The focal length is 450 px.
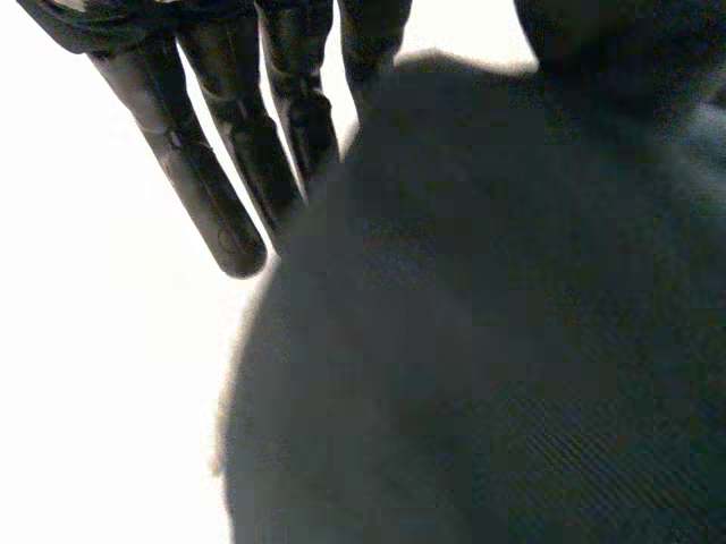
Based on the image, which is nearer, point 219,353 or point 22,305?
point 22,305

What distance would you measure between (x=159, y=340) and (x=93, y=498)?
190mm

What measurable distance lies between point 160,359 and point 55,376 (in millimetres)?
112

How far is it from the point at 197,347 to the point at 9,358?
199mm

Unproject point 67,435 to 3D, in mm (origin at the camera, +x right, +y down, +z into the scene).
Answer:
(-338, 183, 503)

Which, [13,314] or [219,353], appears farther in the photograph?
[219,353]

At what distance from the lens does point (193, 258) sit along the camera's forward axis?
60.2cm

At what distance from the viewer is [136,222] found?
22.52 inches

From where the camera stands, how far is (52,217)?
1.726 ft

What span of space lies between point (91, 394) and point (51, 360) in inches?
2.30

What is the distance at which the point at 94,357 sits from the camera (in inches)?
20.76

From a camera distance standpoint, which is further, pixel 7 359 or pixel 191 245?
pixel 191 245

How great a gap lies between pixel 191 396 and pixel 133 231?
22.5 centimetres

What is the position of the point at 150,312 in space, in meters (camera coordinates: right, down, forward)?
(-0.273, 0.047, 0.566)

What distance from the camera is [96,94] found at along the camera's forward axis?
570mm

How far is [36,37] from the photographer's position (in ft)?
1.793

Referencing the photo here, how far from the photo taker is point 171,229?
0.593m

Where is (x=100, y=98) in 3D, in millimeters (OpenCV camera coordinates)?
(-341, -231, 571)

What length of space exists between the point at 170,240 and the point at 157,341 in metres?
0.133

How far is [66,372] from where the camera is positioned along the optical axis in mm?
511

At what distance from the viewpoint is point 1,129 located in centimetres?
51.3
